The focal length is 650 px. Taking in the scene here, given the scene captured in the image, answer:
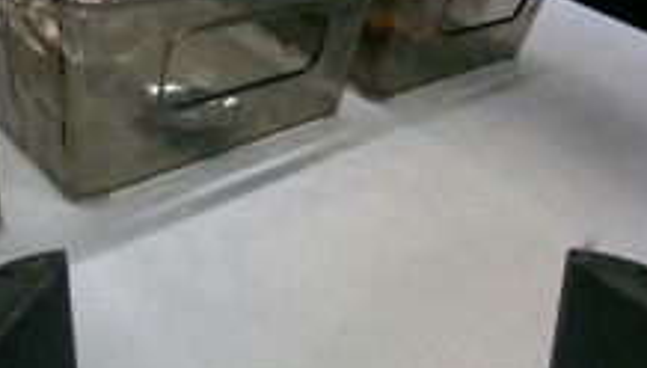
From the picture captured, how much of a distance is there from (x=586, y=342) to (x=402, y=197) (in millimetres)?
191

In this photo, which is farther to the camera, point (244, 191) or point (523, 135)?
point (523, 135)

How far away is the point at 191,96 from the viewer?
242 millimetres

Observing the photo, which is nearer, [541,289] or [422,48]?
[541,289]

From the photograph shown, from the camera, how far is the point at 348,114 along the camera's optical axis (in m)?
0.33

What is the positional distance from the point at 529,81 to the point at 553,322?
21.5 centimetres

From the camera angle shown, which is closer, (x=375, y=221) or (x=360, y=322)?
(x=360, y=322)

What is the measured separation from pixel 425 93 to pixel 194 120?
0.16 m

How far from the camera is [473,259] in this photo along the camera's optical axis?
0.847 feet

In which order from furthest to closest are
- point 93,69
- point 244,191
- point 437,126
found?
point 437,126 → point 244,191 → point 93,69

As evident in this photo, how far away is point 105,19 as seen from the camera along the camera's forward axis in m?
0.19

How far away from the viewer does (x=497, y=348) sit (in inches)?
8.67

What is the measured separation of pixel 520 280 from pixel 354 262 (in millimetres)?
66

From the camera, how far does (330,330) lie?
0.21m

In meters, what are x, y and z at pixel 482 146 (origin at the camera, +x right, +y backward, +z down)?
(0.079, -0.336, -0.018)

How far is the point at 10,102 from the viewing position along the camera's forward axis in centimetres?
23.6

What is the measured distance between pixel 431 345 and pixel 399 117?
0.15 meters

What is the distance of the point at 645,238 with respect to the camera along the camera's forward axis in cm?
29.9

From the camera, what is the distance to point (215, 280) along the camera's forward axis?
215mm

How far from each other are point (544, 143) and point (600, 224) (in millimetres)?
66

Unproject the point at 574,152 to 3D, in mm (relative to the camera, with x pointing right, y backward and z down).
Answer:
(130, -352, -15)

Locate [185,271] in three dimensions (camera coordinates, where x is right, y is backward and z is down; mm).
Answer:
(-47, -215, 30)

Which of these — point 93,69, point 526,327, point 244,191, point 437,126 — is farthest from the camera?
point 437,126
